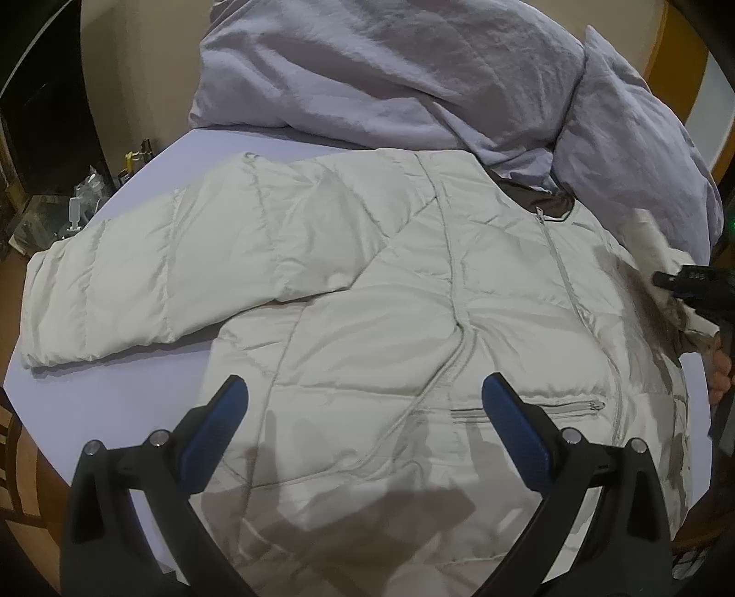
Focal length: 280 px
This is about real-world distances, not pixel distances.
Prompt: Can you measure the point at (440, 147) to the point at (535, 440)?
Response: about 377 millimeters

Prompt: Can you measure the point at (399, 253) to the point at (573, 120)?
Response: about 414 millimeters

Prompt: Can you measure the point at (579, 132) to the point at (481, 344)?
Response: about 427 millimeters

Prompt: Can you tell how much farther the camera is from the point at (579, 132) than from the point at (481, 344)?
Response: about 129 millimeters

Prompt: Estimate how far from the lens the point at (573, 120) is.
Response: about 297 millimeters

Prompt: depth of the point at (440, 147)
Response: about 340 millimeters

